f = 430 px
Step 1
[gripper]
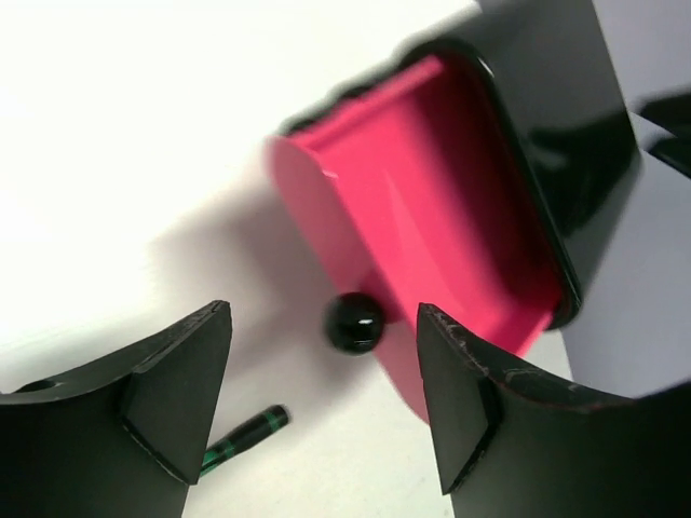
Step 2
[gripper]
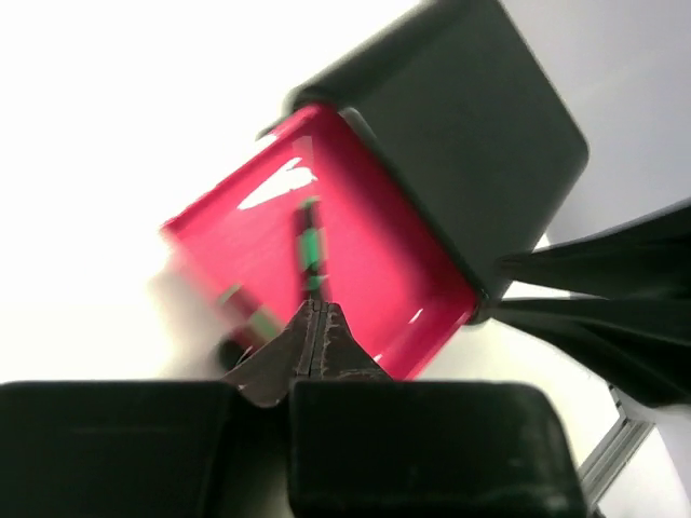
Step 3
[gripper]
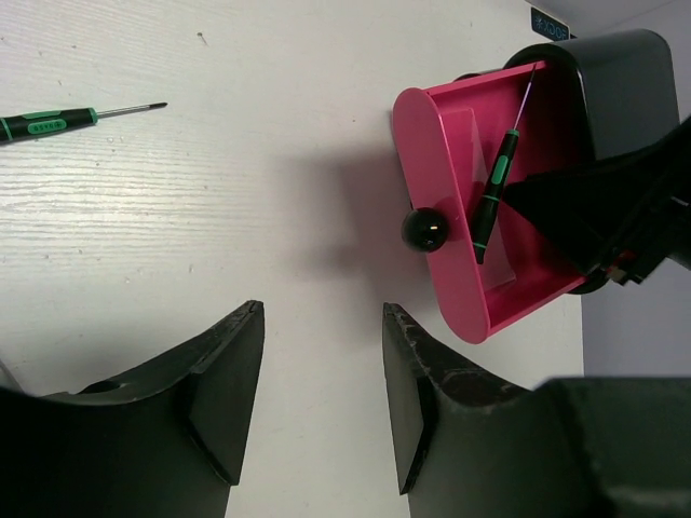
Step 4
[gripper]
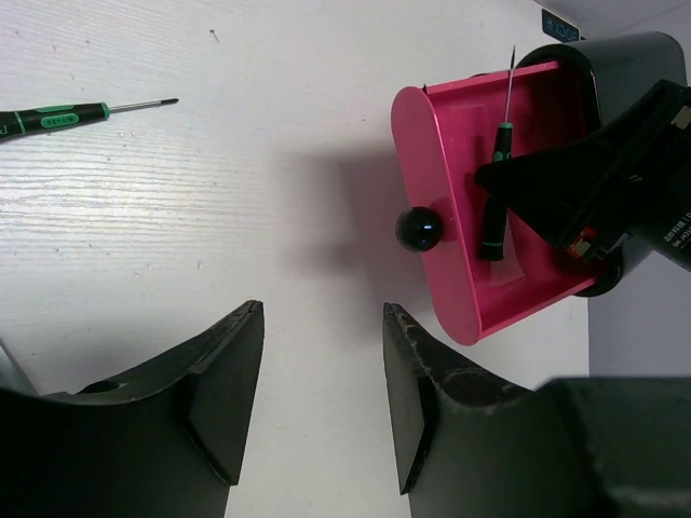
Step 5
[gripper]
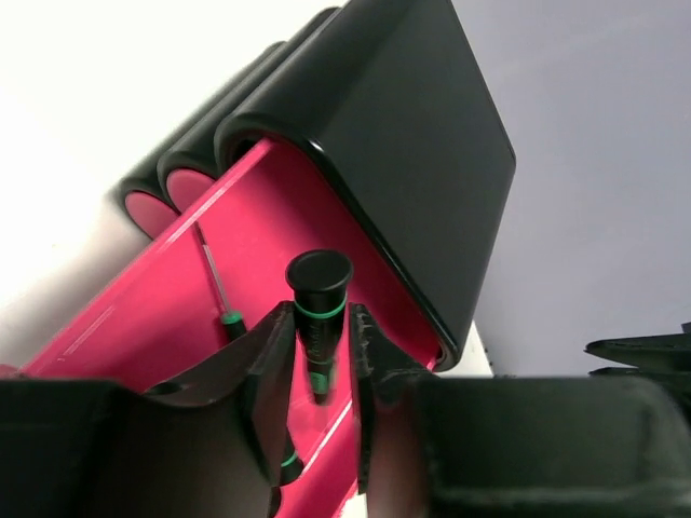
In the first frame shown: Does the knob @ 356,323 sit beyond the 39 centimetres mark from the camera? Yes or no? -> No
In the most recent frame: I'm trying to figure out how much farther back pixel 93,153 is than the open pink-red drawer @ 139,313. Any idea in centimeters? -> by 10.0 centimetres
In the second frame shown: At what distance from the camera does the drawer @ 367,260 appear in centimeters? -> About 29.6 centimetres.
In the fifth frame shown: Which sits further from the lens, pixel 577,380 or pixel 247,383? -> The more distant is pixel 247,383.
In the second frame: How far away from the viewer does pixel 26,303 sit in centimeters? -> It's roughly 30.1 centimetres from the lens.
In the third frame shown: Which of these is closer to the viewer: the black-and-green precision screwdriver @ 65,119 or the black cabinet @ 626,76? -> The black-and-green precision screwdriver is nearer.
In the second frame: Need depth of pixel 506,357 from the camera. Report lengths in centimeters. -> It's 52.5 centimetres away.
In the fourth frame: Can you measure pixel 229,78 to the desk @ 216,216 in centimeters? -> Around 10.9 centimetres, point to point.
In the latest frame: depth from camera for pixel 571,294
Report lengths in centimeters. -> 62.7 centimetres from the camera.
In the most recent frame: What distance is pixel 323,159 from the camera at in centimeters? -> Its depth is about 17.7 centimetres.
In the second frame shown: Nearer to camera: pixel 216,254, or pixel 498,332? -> The closer one is pixel 216,254.
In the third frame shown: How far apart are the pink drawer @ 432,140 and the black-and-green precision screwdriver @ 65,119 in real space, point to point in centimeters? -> Best guess: 23.0 centimetres.
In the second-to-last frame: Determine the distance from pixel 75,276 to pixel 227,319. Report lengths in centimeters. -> Around 20.3 centimetres, point to point.
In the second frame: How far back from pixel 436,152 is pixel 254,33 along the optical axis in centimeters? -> Pixel 254,33 is 16.0 centimetres farther back.
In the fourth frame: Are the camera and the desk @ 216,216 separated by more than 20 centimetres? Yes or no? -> Yes
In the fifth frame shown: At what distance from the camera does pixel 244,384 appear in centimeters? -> Depth: 7.7 centimetres.
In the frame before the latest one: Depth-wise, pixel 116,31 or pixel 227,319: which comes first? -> Pretty sure it's pixel 227,319.
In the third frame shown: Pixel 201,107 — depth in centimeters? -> It's about 32.1 centimetres away.
